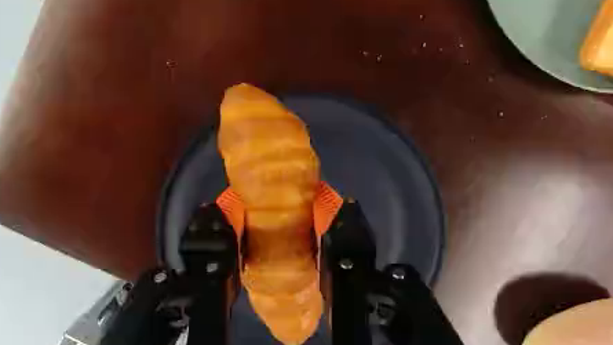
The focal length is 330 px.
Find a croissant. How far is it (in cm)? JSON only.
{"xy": [274, 167], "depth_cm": 15.1}
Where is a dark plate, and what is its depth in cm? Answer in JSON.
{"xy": [404, 195], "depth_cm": 29.4}
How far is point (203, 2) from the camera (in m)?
0.291
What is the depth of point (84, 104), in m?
0.298
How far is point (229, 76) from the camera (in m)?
0.296
